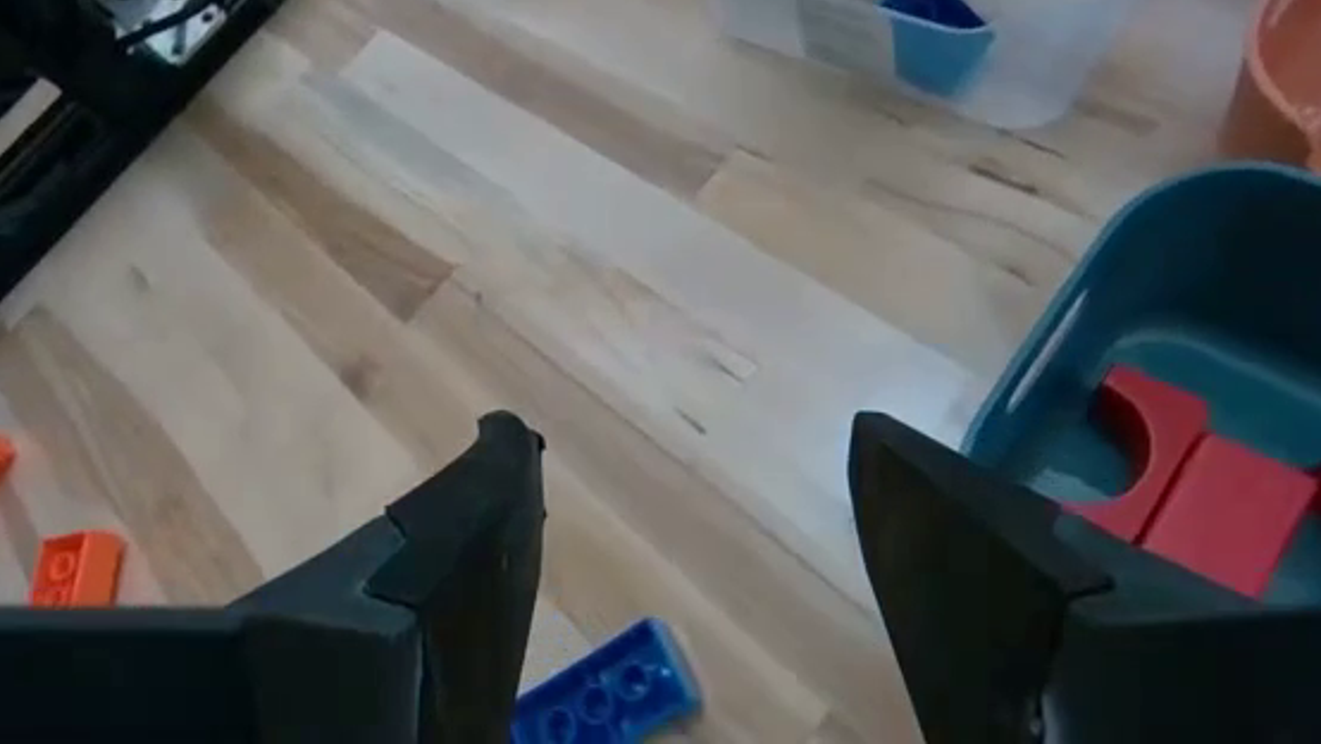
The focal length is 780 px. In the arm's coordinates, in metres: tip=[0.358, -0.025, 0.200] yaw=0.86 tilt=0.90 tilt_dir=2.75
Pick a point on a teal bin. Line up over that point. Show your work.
Teal bin: pixel (1179, 244)
Going straight down, the gripper lands at: (861, 616)
Error right in the image ~ 0.117 m
Error up in the image ~ 0.100 m
Image right, in the arm's axes = (cos(yaw), sin(yaw)) = (cos(0.86), sin(0.86)) = (0.652, 0.758)
Image up, in the arm's axes = (-sin(yaw), cos(yaw)) = (-0.758, 0.652)
Move = error right * image right + error up * image up = 0.117 * (0.652, 0.758) + 0.100 * (-0.758, 0.652) = (0.000, 0.154) m
Goal = tip + move = (0.358, -0.025) + (0.000, 0.154) = (0.358, 0.129) m
Length of the move = sqrt(0.000**2 + 0.154**2) = 0.154 m
Already lined up (within 0.02 m)? 0.154 >= 0.02, so no
